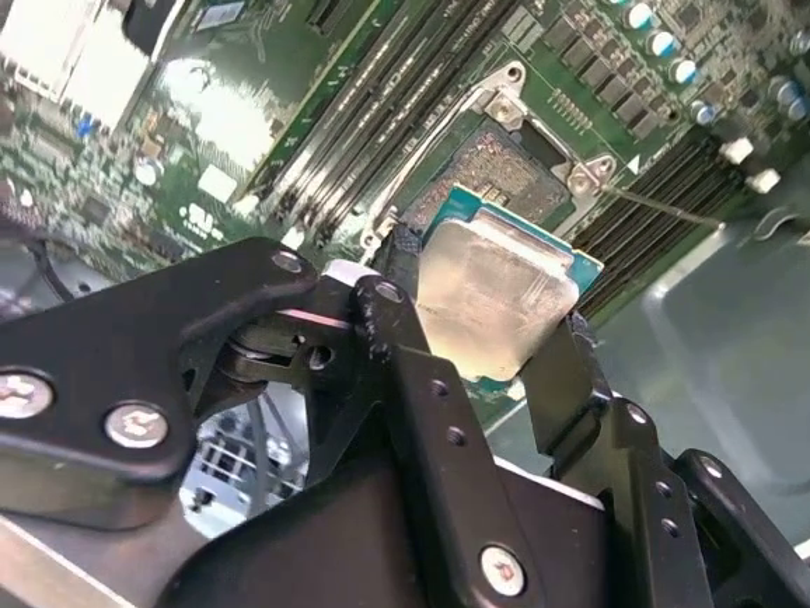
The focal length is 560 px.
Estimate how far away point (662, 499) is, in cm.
9.1
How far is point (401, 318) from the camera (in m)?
0.107
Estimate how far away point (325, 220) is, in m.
0.248
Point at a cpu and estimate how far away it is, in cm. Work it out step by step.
Location: (493, 297)
Endpoints: (419, 256), (552, 331)
Span in pixels = √((552 − 419)² + (331 − 256)²) = 153 px
Physical span ≈ 4.1 cm
Distance from the camera = focal length × physical span / span in pixels = 560 × 4.1 / 153 = 15.0 cm
